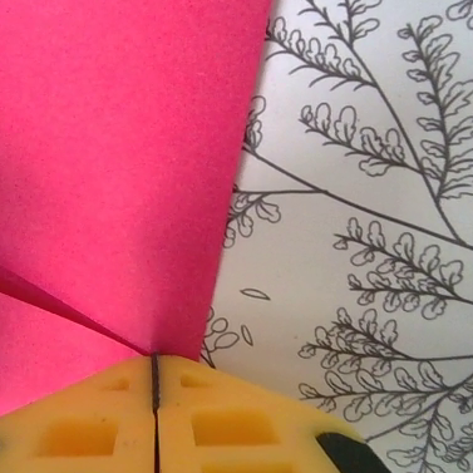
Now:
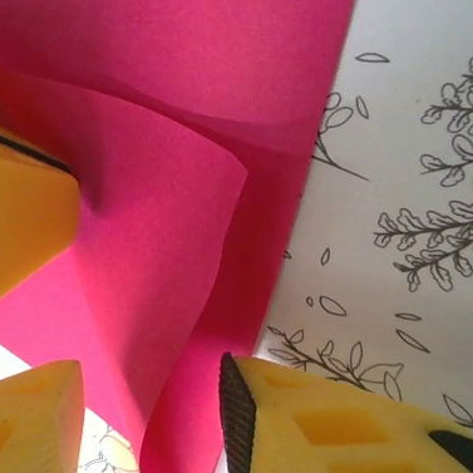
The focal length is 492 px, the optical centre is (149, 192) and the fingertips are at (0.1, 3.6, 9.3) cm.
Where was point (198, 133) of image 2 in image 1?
[82, 325]
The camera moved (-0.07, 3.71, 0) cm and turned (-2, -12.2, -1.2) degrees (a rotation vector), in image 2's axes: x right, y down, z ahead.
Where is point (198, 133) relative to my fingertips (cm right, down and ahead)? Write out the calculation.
Same point in image 1: (82, 325)
Lens distortion: small
With the camera's turn undone = (82, 325) rotated by (2, 12.2, 1.2) degrees = (185, 306)
Disparity in y = 306 - 133 = 173 px
Pixels from centre = 306 - 192 = 114 px
Depth = (focal length · move down - pixels from centre · move ahead) / disparity = (492 · 3.71 - 114 · 0) / 173 = (1825.32 - 0) / 173 = 1825.32 / 173 = 10.6 cm
Right of the camera = (x - centre x) · depth / focal length = (198 - 149) · 10.6 / 492 = 1.1 cm
Down from the camera = (y - centre y) · depth / focal length = (133 - 192) · 10.6 / 492 = -1.3 cm
From the fingertips = (right, down, depth) - fingertips = (1.1, -1.3, 10.6) - (0.1, 3.6, 9.3) = (1.0, -4.9, 1.3) cm
Between the fingers? no
